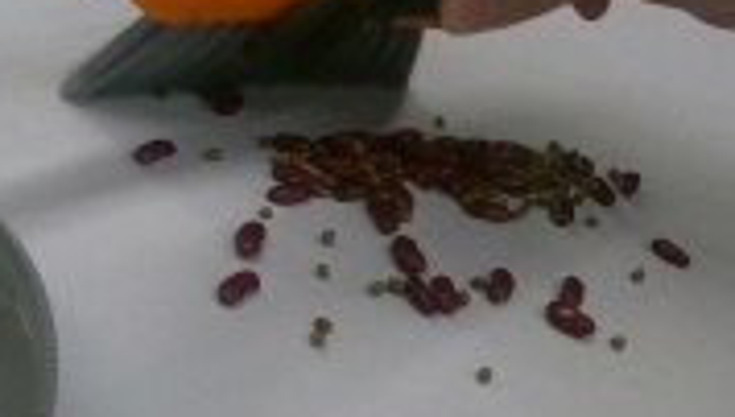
When the surface at (365,361) and the brush near (245,51) are compared by camera distance, the farther is the brush near (245,51).
The camera sees the surface at (443,315) at a depth of 27 cm.
In this image, the depth of the beans near (423,167) is roughly 33 cm.
Of the surface at (39,22) and the surface at (633,348), the shallower in depth is the surface at (633,348).
The segment joining the beans near (423,167) and the brush near (245,51) has a length of 8 cm.
The camera sees the surface at (134,204) at a depth of 27 cm.
Seen from the camera, the surface at (130,179) lies at a depth of 28 cm.
